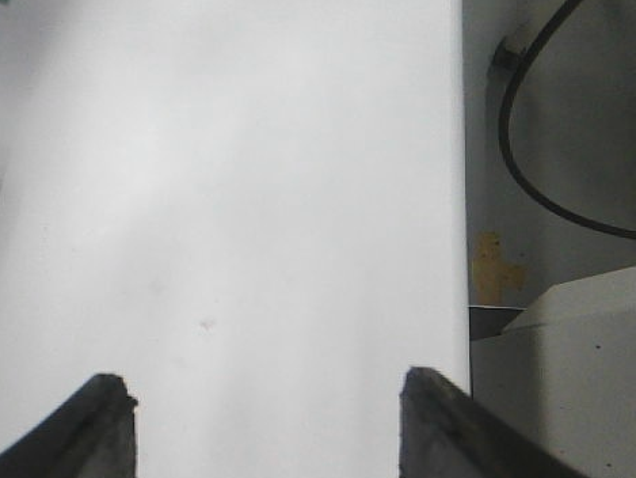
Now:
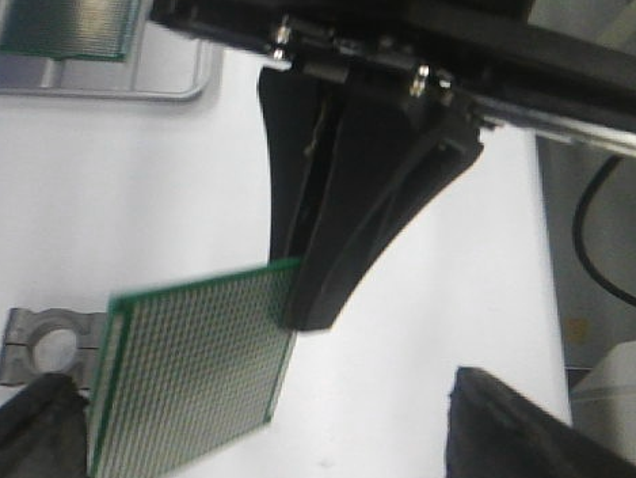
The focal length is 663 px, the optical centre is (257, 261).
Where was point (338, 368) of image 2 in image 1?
[228, 228]
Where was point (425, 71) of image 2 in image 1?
out of view
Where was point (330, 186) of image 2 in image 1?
out of view
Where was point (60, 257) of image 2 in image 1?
out of view
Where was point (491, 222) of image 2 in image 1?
[400, 88]
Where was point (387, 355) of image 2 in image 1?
[280, 216]
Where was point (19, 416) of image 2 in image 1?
on the gripper
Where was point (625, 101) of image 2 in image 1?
moved
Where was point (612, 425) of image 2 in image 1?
[537, 356]
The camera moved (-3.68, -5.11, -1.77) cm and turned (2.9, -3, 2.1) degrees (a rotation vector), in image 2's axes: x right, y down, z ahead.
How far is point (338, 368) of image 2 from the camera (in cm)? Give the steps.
Match in image 1: (228, 228)
Lens distortion: small
Corrected for the turn = (228, 228) rotated by (-2.9, 3, -2.1) degrees = (262, 262)
Disparity in y = 262 - 368 = -106 px
Pixels from centre = 262 - 261 = 1 px
Depth = (focal length * move down - pixels from centre * move ahead) / disparity = (663 * (-5.11) - 1 * (-1.77)) / (-106) = (-3387.93 - (-1.77)) / (-106) = -3386.16 / (-106) = 31.9 cm
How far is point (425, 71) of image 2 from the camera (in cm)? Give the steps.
Match in image 1: out of view, so can't triangulate
Depth ~ 15.1 cm
